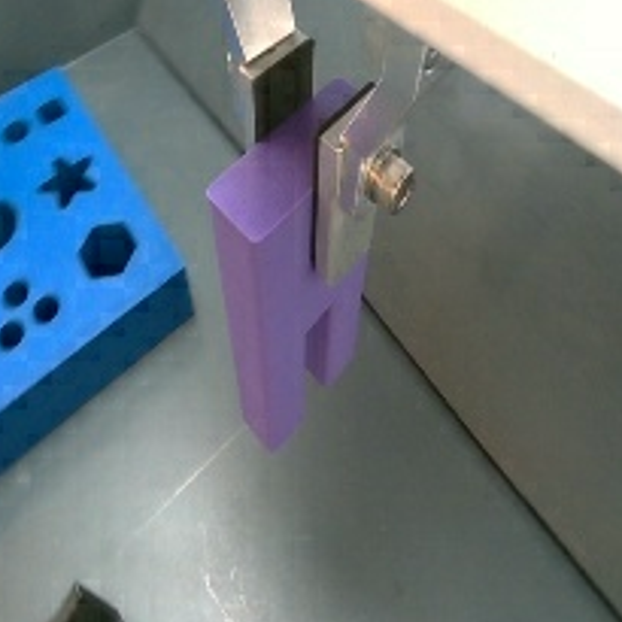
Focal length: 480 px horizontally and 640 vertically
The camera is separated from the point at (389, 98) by 11.2 cm.
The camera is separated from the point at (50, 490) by 32.5 cm.
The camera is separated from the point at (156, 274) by 34.5 cm.
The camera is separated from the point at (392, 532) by 33.0 cm.
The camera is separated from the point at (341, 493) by 33.9 cm.
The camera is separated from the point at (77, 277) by 34.0 cm.
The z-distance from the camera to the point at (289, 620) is 30.3 cm.
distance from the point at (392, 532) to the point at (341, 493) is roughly 4.0 cm
